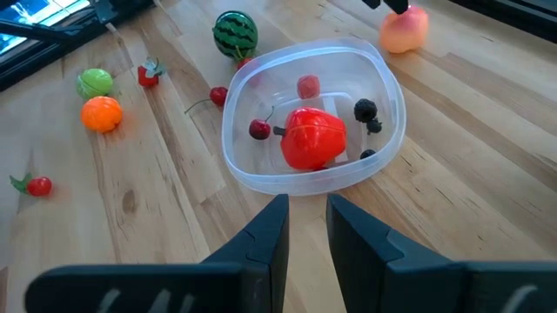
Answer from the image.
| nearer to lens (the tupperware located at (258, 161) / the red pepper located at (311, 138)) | the red pepper |
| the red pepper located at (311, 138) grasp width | 6.0 cm |
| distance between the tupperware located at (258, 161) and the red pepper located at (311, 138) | 8.0 cm |
